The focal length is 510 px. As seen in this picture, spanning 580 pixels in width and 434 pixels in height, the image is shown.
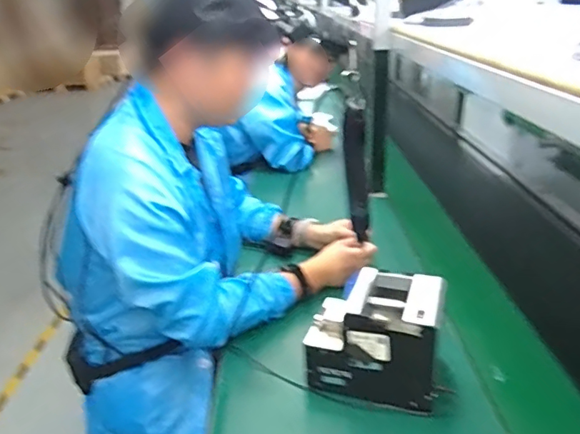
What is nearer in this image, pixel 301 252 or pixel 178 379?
pixel 178 379

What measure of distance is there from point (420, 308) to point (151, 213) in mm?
433

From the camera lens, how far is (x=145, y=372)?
982mm

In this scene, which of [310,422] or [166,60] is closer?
[310,422]

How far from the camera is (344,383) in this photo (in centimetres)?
73.6

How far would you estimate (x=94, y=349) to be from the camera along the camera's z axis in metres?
1.00

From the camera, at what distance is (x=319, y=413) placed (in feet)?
2.34

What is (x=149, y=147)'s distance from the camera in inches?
32.97

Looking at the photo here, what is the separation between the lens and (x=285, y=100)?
5.787 feet

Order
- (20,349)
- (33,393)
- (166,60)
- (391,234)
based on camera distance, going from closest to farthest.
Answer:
1. (166,60)
2. (391,234)
3. (33,393)
4. (20,349)

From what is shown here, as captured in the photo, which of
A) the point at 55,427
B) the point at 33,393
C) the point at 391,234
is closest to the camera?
the point at 391,234

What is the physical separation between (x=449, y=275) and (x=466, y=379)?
505mm

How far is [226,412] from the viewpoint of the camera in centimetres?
72.9

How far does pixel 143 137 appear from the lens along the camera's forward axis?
0.84 m

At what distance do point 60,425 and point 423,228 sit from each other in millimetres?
1351

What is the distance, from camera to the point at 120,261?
2.672 feet

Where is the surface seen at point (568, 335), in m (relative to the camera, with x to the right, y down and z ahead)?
(1.104, 0.472, 2.017)

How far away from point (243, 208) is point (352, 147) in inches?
22.41

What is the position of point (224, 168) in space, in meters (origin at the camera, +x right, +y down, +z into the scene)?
(-0.152, -0.113, 1.178)

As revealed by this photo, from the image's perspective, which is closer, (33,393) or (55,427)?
(55,427)

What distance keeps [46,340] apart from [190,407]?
149.5cm

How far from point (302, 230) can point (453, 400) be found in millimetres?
524

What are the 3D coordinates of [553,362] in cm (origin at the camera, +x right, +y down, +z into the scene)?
(49.2, 27.3, 95.1)
